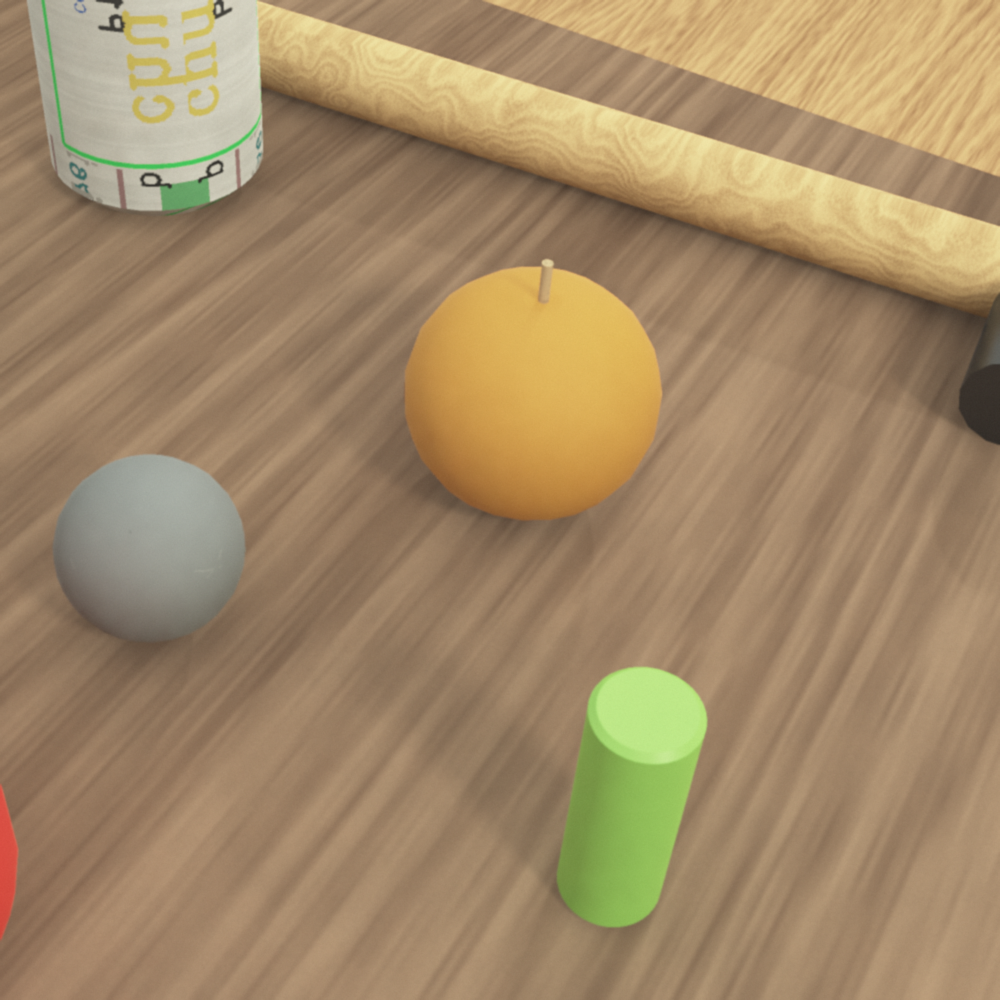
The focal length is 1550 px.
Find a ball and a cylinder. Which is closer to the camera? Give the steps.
Ball: at (149, 548), depth: about 31.0 cm
Cylinder: at (629, 794), depth: about 26.4 cm
Comparison: 26.4 < 31.0
Answer: cylinder
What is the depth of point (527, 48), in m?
0.530
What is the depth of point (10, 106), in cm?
48.1
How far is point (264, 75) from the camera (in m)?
0.485
